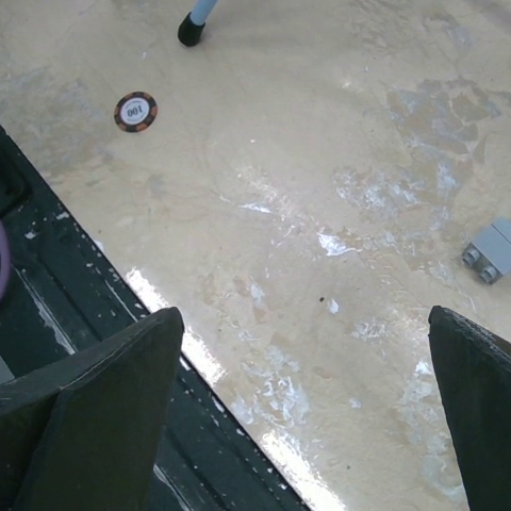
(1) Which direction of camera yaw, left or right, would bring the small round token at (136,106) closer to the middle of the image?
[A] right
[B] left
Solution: [B]
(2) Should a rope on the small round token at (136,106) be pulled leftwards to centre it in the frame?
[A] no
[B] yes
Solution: [A]
